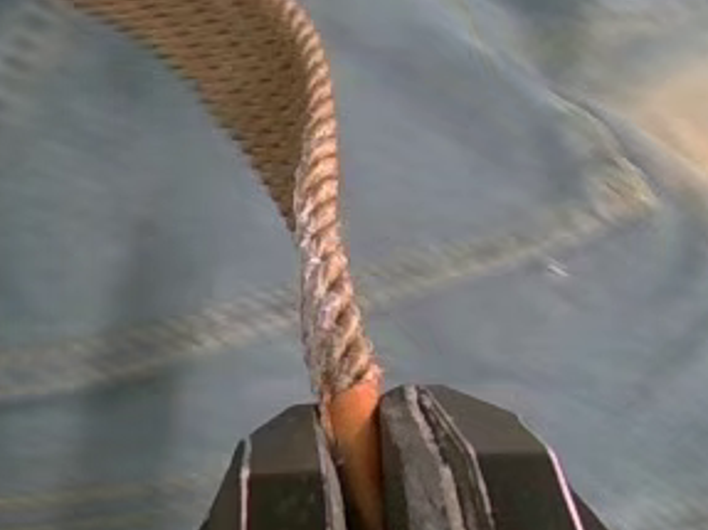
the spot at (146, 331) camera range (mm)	209
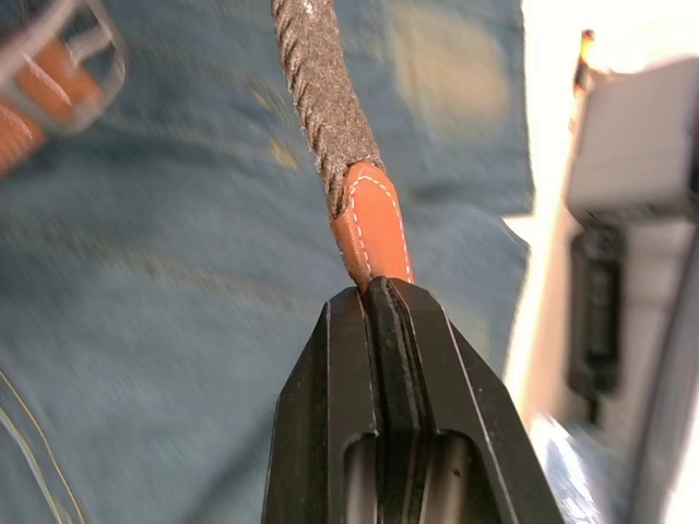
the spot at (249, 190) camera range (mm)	238
